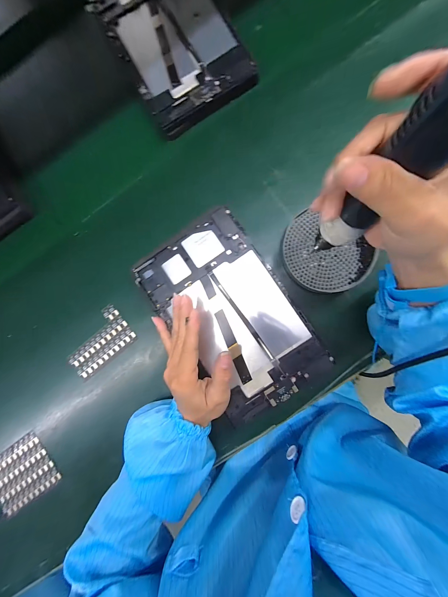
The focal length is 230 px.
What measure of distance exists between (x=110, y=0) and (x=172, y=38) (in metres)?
0.117

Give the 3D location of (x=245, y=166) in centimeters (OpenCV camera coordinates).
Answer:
(3.0, -18.5, 32.3)

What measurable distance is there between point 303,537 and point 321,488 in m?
0.047

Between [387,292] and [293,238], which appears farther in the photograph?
[293,238]

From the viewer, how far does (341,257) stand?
29.7 centimetres

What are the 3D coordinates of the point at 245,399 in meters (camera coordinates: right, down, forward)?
(0.028, 0.126, 0.284)

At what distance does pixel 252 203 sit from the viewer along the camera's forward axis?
317 millimetres

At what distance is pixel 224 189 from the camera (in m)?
0.328

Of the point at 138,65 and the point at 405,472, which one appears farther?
the point at 138,65

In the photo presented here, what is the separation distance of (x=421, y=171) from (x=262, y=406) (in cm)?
26.2

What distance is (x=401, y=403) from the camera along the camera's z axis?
0.264 m

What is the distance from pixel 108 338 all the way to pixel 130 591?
257mm

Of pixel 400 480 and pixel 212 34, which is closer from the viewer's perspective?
pixel 400 480

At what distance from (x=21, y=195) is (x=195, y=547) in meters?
0.497

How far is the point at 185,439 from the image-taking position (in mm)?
257

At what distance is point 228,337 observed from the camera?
0.287 meters

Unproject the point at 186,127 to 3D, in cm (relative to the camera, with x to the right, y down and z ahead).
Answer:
(-5.3, -24.4, 33.0)

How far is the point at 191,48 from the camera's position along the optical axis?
0.315 meters

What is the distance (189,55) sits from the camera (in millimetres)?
315

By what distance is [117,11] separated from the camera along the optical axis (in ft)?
1.096

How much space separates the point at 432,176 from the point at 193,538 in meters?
0.377

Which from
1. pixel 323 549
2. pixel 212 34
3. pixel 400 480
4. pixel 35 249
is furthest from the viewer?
pixel 35 249

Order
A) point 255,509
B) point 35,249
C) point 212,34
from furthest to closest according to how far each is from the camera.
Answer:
point 35,249 > point 212,34 > point 255,509
